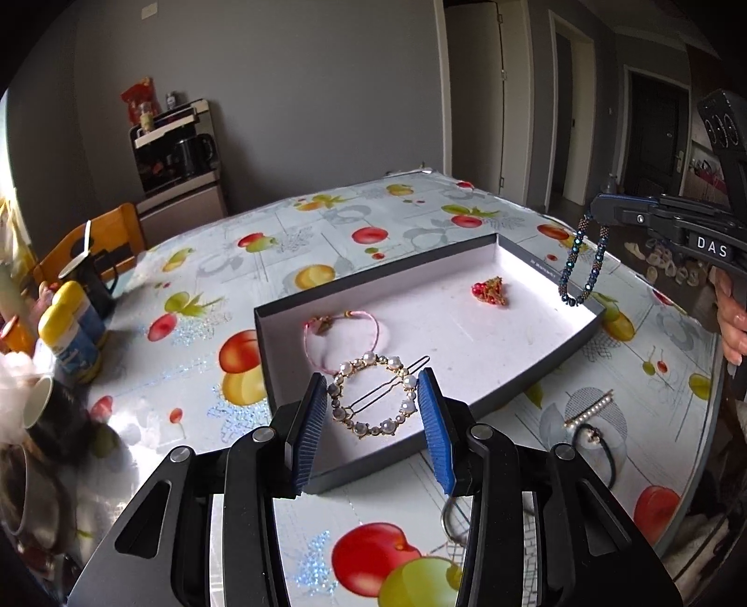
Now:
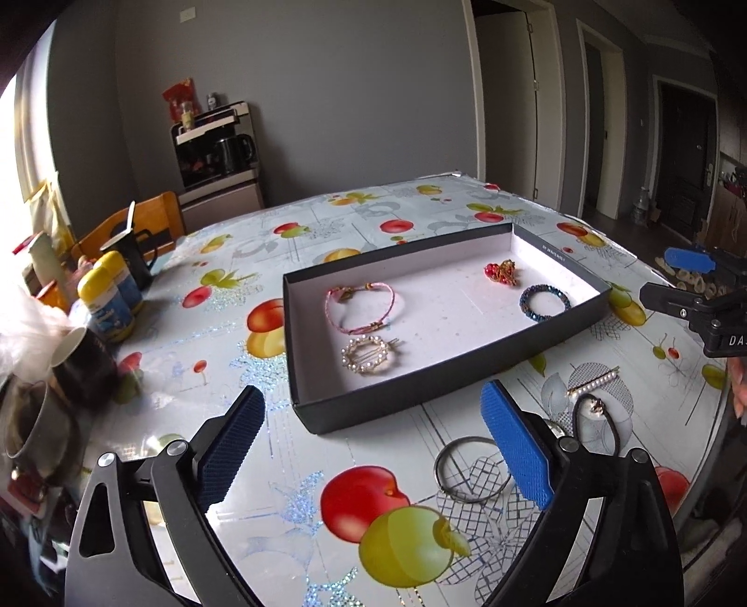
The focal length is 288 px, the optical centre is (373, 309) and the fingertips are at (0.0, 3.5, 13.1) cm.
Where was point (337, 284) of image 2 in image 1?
[314, 314]
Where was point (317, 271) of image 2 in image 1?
[291, 302]
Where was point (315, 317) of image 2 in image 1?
[293, 356]
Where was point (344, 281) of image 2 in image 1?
[321, 310]
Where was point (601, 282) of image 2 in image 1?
[594, 302]
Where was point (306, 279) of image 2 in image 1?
[280, 311]
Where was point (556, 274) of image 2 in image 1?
[544, 288]
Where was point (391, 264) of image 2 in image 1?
[371, 287]
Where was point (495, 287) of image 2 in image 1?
[482, 308]
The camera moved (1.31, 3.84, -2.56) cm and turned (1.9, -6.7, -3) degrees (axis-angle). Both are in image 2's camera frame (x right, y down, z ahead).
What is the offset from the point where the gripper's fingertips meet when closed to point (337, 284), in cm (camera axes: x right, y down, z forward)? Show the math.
Same point in image 1: (314, 314)
Lens distortion: small
Without the rotation = (314, 314) rotated by (-1.9, 6.7, 3) degrees = (348, 321)
Disparity in y = 321 - 284 = 37 px
Pixels from centre = 321 - 309 = 12 px
Depth = (focal length × move down - pixels from centre × move ahead) / disparity = (288 × 3.84 - 12 × (-2.56)) / 37 = (1105.92 - (-30.72)) / 37 = 1136.64 / 37 = 30.7 cm
Right of the camera = (x - centre x) × depth / focal length = (337 - 373) × 30.7 / 288 = -3.8 cm
Down from the camera = (y - centre y) × depth / focal length = (284 - 309) × 30.7 / 288 = -2.7 cm
From the fingertips = (right, down, depth) - fingertips = (-3.8, -2.7, 30.7) - (0.0, 3.5, 13.1) = (-3.8, -6.2, 17.6) cm
Between the fingers? no
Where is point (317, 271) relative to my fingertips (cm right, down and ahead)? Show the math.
Same point in image 1: (291, 302)
Lens distortion: small
Without the rotation = (291, 302) rotated by (-1.9, 6.7, 3) degrees = (327, 308)
Disparity in y = 308 - 271 = 37 px
Pixels from centre = 308 - 309 = -1 px
Depth = (focal length × move down - pixels from centre × move ahead) / disparity = (288 × 3.84 - (-1) × (-2.56)) / 37 = (1105.92 - 2.56) / 37 = 1103.36 / 37 = 29.8 cm
Right of the camera ≈ -6.0 cm
Down from the camera ≈ -3.9 cm
From the fingertips = (right, down, depth) - fingertips = (-6.0, -3.9, 29.8) - (0.0, 3.5, 13.1) = (-6.0, -7.4, 16.7) cm
Between the fingers? no
